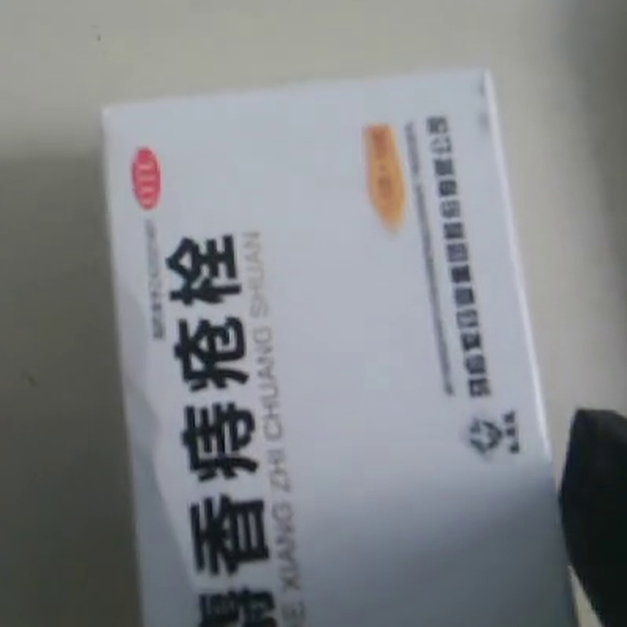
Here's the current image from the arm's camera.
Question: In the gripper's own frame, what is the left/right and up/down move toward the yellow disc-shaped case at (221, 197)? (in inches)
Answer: I don't see any yellow disc-shaped case in this image.

